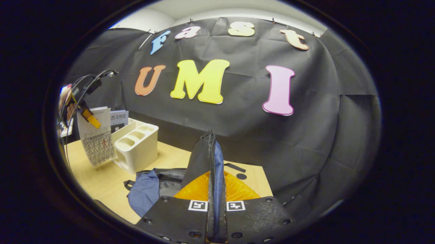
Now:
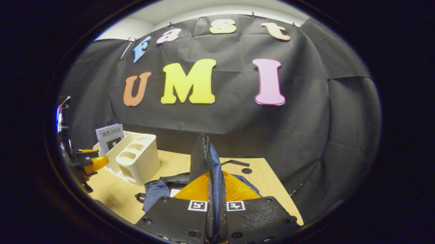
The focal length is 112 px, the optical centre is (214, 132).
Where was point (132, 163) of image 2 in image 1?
[129, 150]
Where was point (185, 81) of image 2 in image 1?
[196, 78]
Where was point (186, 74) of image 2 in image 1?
[198, 71]
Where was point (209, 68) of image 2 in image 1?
[222, 69]
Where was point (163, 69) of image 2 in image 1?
[178, 64]
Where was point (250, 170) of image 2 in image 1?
[244, 177]
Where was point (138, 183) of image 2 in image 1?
[130, 171]
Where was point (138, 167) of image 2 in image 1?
[135, 155]
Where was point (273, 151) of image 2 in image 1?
[272, 161]
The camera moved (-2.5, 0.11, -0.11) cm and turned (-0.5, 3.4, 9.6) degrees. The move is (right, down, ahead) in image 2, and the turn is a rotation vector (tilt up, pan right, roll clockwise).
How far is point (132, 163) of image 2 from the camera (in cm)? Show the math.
Match in image 1: (129, 150)
Lens distortion: too large to triangulate
Depth ≈ 28.7 cm
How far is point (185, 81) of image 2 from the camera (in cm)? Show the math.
Match in image 1: (196, 78)
Lens distortion: too large to triangulate
Depth ≈ 56.6 cm
